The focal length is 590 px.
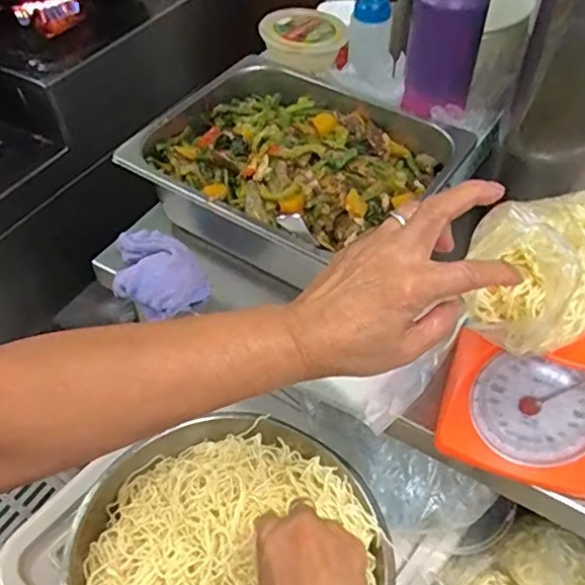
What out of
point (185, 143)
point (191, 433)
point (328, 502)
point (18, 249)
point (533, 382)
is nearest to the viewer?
point (533, 382)

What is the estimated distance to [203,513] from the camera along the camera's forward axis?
0.540m

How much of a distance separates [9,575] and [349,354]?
51.7 centimetres

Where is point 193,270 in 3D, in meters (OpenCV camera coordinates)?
(-0.106, -0.023, 0.635)

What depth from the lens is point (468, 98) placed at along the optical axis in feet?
2.355

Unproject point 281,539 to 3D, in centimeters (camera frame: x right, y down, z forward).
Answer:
(-0.7, 17.0, 40.5)

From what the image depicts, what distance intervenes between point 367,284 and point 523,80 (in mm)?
376

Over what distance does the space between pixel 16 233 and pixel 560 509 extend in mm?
798

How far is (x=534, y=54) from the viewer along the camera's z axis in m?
0.583

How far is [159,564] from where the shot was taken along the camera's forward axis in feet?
1.687

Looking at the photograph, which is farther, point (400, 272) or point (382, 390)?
point (382, 390)

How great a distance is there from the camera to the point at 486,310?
422 mm

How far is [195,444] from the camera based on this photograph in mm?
625

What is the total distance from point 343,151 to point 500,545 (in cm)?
47.4

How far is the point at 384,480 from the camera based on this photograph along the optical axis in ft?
1.957

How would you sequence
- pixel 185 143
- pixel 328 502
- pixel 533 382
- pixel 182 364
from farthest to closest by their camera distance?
1. pixel 185 143
2. pixel 328 502
3. pixel 533 382
4. pixel 182 364

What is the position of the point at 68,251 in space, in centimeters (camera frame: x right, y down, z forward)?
(-36.8, -6.7, 97.0)

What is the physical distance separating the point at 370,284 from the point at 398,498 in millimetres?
321

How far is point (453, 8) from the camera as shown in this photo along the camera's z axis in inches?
25.24

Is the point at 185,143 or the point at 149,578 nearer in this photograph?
the point at 149,578

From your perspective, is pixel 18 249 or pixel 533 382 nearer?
pixel 533 382

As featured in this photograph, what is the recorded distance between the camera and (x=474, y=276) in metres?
0.353
